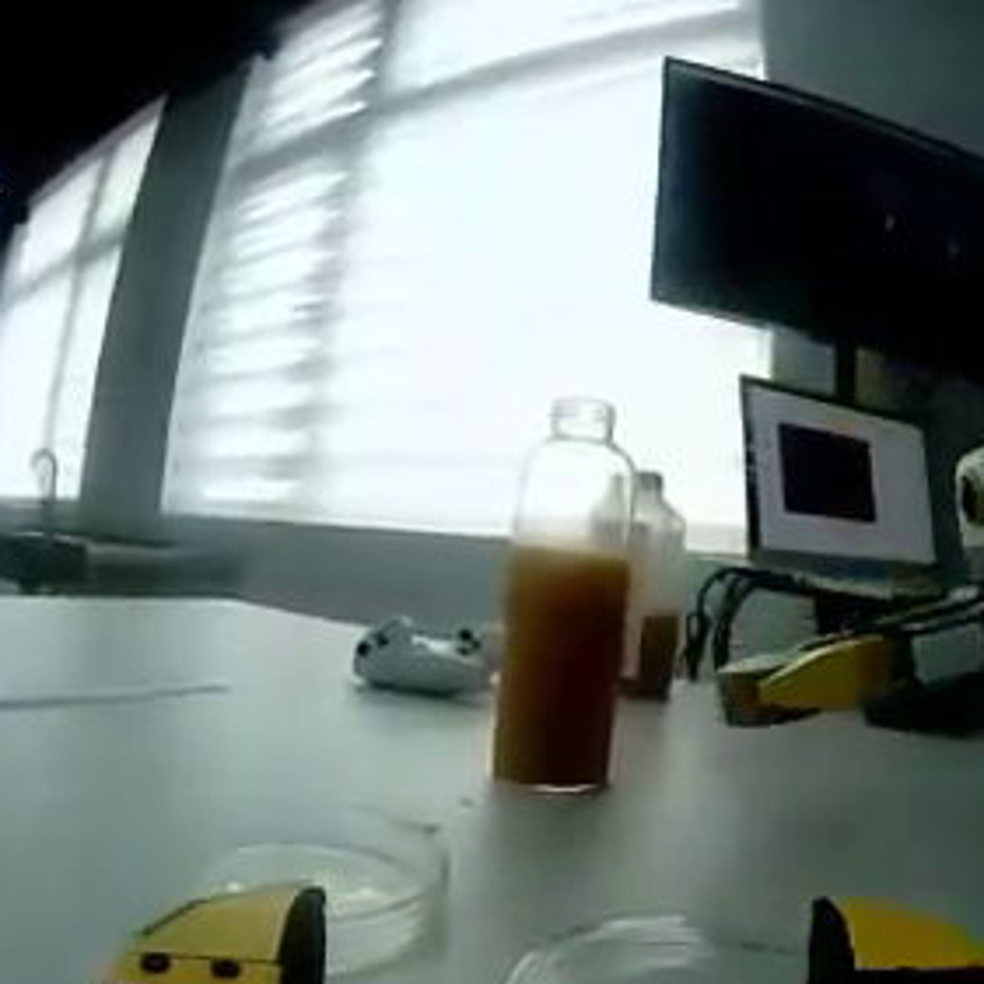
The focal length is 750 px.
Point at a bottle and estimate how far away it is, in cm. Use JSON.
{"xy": [555, 635], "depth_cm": 39.8}
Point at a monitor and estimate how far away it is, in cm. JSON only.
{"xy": [842, 215], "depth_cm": 85.6}
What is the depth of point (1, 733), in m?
0.352
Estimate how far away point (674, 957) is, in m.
0.225
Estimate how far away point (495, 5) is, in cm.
157.9
